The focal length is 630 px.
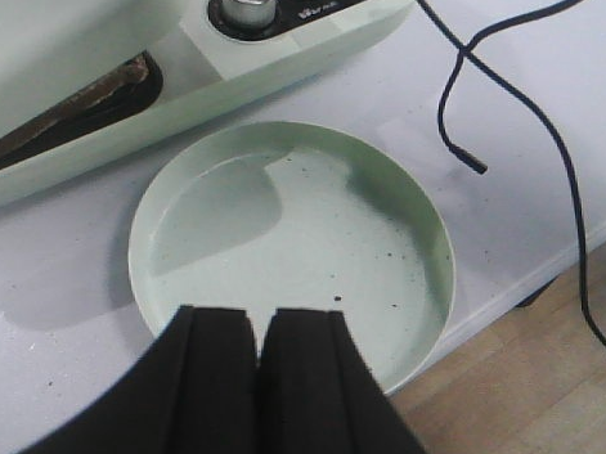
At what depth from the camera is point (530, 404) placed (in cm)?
121.6

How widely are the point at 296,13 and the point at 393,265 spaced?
16.9 centimetres

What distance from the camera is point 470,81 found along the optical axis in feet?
1.55

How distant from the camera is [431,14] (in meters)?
0.50

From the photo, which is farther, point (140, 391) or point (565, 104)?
point (565, 104)

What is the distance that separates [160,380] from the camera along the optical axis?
8.8 cm

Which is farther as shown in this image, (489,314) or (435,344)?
(489,314)

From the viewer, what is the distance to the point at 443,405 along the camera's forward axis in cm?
118.4

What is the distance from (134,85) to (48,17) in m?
0.07

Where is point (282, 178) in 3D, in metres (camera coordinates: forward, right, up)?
(0.400, -0.013, 0.031)

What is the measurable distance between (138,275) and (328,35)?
0.622 ft

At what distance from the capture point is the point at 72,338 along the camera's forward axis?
332mm

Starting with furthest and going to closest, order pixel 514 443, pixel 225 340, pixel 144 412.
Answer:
pixel 514 443
pixel 225 340
pixel 144 412

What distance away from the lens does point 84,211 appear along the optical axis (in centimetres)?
37.1

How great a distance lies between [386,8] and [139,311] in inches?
9.89

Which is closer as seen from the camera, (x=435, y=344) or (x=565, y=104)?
(x=435, y=344)

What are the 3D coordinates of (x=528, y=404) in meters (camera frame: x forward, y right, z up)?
(1.214, 0.414, -0.328)

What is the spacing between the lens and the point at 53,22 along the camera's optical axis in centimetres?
27.7

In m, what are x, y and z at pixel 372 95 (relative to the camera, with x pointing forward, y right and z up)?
(0.454, 0.050, 0.094)

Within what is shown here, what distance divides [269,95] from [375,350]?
0.19 metres

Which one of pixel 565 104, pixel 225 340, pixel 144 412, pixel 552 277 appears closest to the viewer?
pixel 144 412

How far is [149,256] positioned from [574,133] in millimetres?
310

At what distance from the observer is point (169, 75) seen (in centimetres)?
35.9
